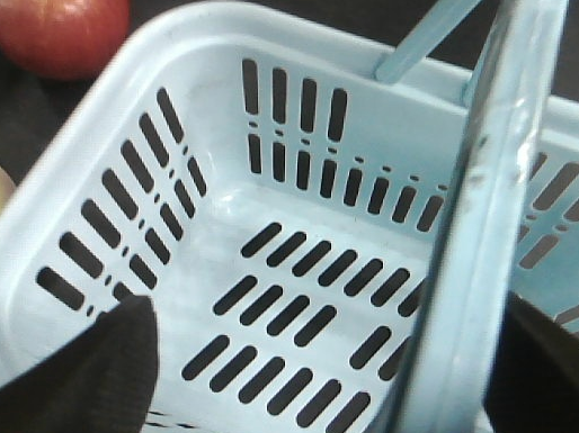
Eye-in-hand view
Distance from the claw tips to the red apple near column 53, row 1 is estimated at 33.9 cm.
Distance from the claw tips to the basket near column 238, row 178 is estimated at 26.7 cm.
